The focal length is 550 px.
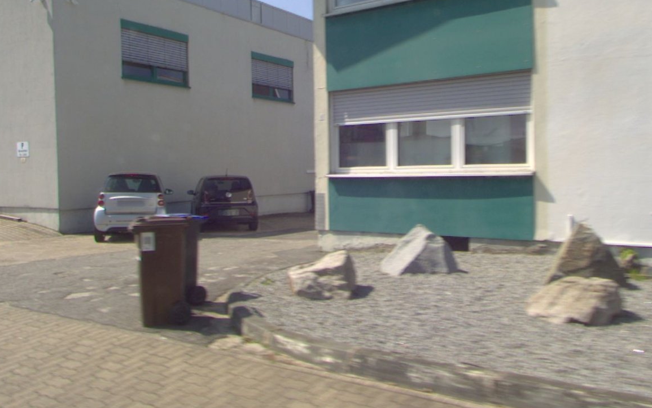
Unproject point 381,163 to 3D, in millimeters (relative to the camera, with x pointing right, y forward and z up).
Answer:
(956, 9422, 675)

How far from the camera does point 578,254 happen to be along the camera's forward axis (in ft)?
17.5

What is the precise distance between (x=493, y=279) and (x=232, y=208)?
31.4ft

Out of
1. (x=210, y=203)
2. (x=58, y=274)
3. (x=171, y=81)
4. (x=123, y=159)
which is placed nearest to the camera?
(x=58, y=274)

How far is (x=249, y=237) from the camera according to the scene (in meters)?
13.2

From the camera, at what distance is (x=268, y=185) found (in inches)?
835

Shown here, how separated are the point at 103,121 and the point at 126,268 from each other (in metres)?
8.19

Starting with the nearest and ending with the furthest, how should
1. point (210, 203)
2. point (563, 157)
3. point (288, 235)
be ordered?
point (563, 157), point (288, 235), point (210, 203)

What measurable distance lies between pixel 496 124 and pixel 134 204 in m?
8.37

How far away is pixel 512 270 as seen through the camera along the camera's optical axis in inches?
268

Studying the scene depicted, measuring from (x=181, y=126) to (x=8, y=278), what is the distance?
10553 mm

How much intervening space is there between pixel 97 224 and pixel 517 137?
9246 millimetres

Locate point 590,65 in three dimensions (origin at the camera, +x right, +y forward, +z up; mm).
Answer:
(3567, 7205, 1791)

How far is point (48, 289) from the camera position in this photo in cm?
700

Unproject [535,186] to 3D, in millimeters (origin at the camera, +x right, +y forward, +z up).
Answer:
(2984, 7690, 246)

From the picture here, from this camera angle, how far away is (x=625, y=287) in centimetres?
526

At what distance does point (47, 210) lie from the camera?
1511cm

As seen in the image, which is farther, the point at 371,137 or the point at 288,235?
the point at 288,235

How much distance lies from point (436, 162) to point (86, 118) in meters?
10.4

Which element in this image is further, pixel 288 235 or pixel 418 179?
pixel 288 235

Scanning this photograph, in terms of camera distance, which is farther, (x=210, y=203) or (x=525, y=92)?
(x=210, y=203)

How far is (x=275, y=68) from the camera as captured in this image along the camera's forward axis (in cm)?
2151

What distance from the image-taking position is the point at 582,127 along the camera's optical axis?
733cm
